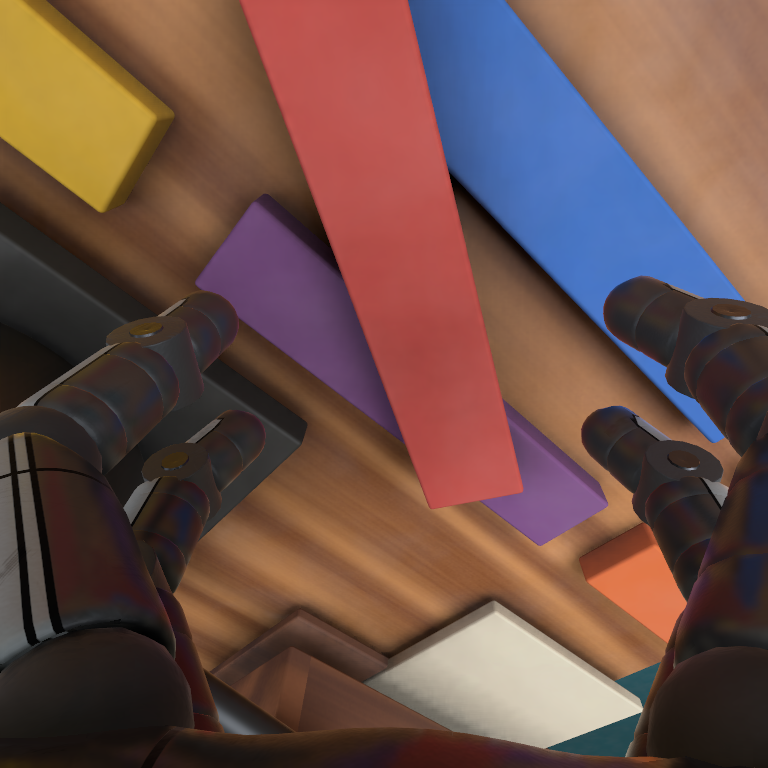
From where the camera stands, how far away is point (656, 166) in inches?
7.37

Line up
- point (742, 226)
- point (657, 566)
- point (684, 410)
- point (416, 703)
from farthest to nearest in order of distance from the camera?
point (416, 703), point (657, 566), point (684, 410), point (742, 226)

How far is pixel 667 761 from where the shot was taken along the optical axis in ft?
0.118

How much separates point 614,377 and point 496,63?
14.4 centimetres

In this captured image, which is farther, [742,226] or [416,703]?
[416,703]

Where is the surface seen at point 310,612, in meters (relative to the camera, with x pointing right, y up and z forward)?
(-0.051, -0.158, 0.346)

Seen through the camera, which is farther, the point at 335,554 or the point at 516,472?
the point at 335,554

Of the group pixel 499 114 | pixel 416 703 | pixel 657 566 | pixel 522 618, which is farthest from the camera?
pixel 416 703

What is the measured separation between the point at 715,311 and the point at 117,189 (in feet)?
0.642

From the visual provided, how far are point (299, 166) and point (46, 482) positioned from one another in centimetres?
16.4

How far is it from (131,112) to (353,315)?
0.104 meters

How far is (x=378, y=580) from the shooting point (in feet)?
1.062

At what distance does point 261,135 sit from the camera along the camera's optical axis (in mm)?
190

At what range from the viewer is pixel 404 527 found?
297 mm

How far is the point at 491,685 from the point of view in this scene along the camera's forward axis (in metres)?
0.354

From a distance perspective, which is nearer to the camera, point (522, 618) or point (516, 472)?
point (516, 472)

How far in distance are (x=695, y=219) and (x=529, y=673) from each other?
302mm

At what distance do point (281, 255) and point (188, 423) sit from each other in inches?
3.60

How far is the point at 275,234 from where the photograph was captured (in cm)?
19.1

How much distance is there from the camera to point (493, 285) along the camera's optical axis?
21.5 cm

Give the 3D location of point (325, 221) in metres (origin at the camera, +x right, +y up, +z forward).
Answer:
(-0.020, 0.055, 0.170)

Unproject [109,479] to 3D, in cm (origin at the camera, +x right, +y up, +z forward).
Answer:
(-11.1, -3.9, 20.3)

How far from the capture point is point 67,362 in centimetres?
21.2
